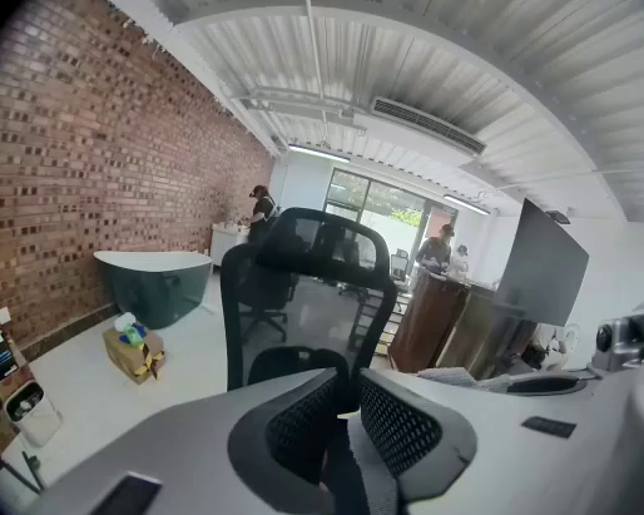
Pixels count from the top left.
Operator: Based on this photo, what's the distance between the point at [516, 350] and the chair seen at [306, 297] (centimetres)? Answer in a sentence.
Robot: A straight line from the point at [516, 350] to the chair seen at [306, 297] would be 164.5 cm long.
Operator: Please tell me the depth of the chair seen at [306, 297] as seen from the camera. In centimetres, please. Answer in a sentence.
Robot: Looking through the camera, the chair seen at [306, 297] is about 47.9 cm away.
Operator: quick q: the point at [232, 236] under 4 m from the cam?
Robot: yes
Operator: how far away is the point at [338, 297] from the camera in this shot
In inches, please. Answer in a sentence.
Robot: From the viewpoint of this photo, the point at [338, 297] is 19.5 in away.
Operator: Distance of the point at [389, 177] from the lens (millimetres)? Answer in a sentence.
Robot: Measured from the camera, the point at [389, 177] is 3881 mm away.
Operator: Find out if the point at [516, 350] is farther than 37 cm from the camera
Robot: yes
